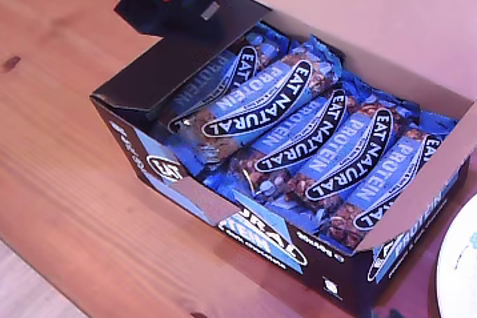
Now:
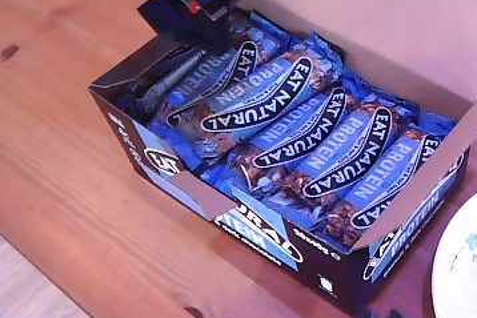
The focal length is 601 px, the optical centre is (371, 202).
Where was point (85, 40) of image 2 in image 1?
[87, 49]
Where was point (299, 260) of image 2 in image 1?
[303, 262]
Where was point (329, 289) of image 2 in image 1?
[334, 291]
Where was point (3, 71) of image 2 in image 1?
[5, 82]
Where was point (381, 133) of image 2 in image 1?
[382, 134]
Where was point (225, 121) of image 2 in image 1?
[226, 126]
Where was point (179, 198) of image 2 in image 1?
[182, 205]
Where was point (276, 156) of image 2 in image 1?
[278, 160]
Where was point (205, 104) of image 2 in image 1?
[206, 110]
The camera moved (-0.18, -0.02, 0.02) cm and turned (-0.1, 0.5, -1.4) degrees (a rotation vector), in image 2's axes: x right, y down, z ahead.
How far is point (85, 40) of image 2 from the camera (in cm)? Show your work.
In image 1: (87, 49)
Lens distortion: small
With the camera's turn undone = (87, 49) rotated by (0.1, -0.5, 1.4) degrees = (84, 40)
Disparity in x = 84 - 85 = -1 px, too small to triangulate
Depth by eye ≈ 58.8 cm
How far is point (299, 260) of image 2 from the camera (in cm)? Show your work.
In image 1: (303, 262)
Lens distortion: small
With the camera's turn undone = (303, 262) rotated by (0.1, -0.5, 1.4) degrees = (296, 259)
Disparity in x = 296 - 299 = -3 px, too small to triangulate
Depth by eye ≈ 39.1 cm
